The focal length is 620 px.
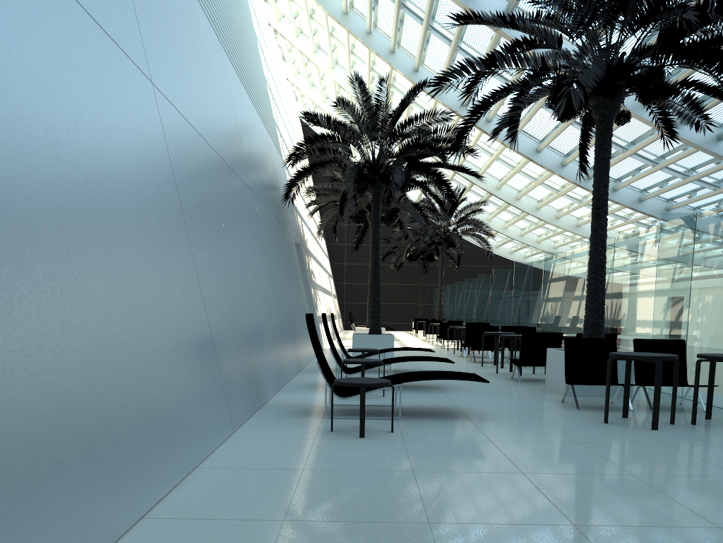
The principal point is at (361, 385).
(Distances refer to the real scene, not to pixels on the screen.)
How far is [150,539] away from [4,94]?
226cm

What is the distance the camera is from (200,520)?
11.4ft

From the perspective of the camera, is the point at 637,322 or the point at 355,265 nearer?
the point at 637,322

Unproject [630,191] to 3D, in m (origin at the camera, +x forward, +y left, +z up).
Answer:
(20.47, -8.96, 6.48)

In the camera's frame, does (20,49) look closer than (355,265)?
Yes

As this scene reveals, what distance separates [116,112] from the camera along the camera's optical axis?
444 centimetres

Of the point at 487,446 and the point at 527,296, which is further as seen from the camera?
the point at 527,296

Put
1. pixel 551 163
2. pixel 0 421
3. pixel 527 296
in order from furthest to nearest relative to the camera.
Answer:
pixel 551 163
pixel 527 296
pixel 0 421

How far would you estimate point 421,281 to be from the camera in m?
36.2

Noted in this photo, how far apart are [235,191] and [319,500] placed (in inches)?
249

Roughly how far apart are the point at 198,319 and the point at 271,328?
4.13 metres

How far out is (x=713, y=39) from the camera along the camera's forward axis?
810 centimetres

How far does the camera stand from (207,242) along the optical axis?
6459 millimetres

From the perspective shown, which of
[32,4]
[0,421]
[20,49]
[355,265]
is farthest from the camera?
[355,265]

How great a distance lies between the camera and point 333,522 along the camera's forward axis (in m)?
3.46

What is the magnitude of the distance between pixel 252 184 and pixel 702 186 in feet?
44.9

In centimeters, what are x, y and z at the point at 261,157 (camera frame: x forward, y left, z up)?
(1306, 212, 485)

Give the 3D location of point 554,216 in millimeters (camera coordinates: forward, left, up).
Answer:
(26505, -8315, 7289)

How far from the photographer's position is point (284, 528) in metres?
3.36

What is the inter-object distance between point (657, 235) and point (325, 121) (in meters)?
7.46

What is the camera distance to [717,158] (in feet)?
53.5

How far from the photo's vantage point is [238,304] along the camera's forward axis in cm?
746

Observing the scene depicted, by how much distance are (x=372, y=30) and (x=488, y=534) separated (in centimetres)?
2064
